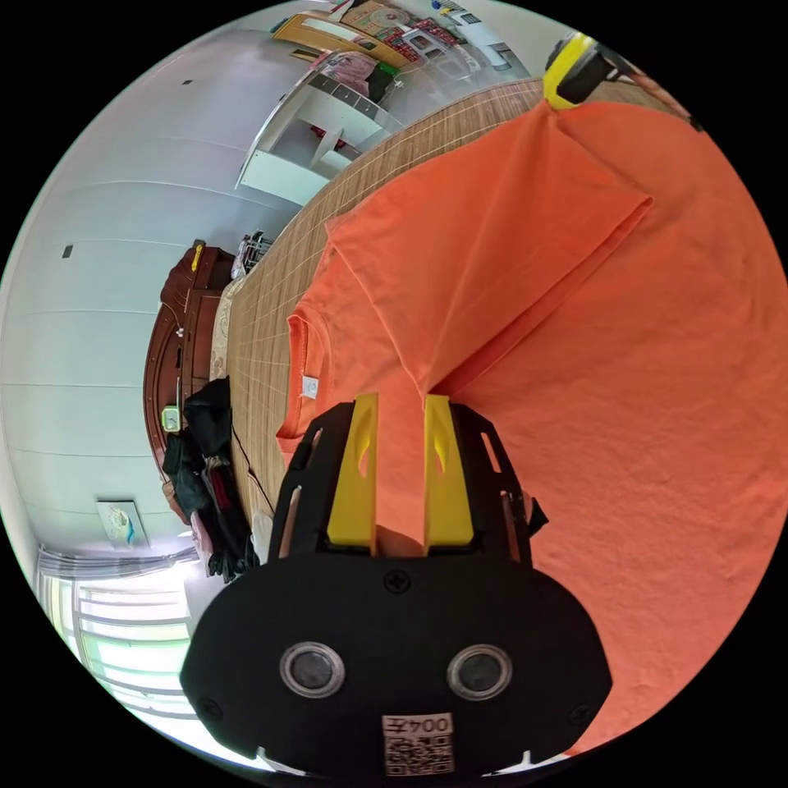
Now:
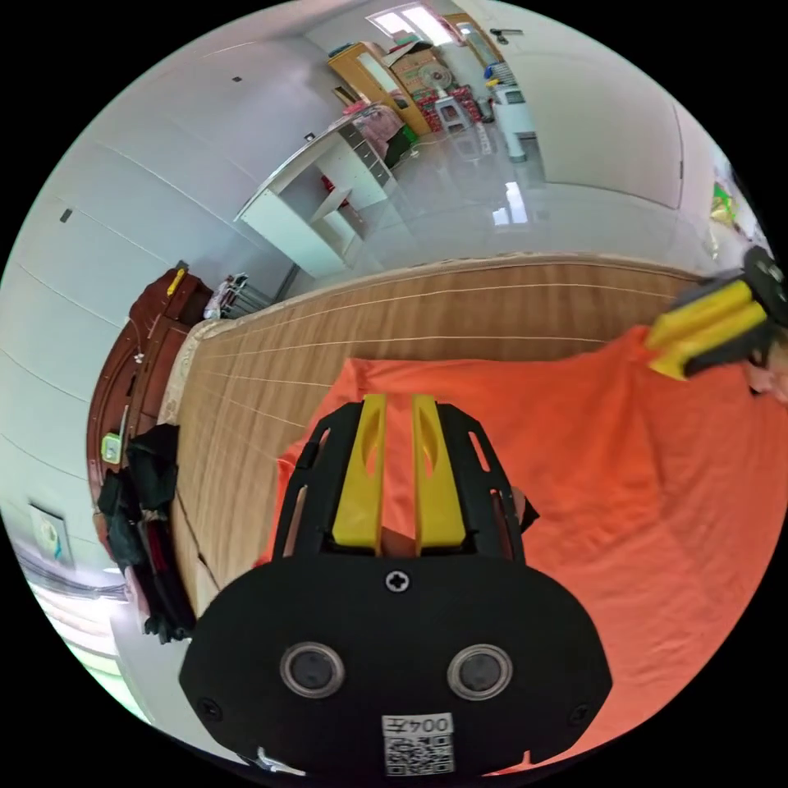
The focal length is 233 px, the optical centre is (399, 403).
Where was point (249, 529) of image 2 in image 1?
[273, 418]
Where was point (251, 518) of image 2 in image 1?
[274, 405]
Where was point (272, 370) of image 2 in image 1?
[282, 270]
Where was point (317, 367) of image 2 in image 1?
[311, 241]
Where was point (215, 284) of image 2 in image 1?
[234, 248]
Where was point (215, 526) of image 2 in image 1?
[254, 438]
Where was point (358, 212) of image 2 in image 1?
[356, 148]
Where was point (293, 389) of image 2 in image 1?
[296, 270]
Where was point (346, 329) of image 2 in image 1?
[330, 202]
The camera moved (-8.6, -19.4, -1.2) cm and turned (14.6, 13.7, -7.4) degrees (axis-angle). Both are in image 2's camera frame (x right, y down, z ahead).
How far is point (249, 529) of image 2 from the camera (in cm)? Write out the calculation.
Match in image 1: (273, 418)
Lens distortion: too large to triangulate
Depth ≈ 44.8 cm
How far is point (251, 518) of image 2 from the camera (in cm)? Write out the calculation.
Match in image 1: (274, 405)
Lens distortion: too large to triangulate
Depth ≈ 45.1 cm
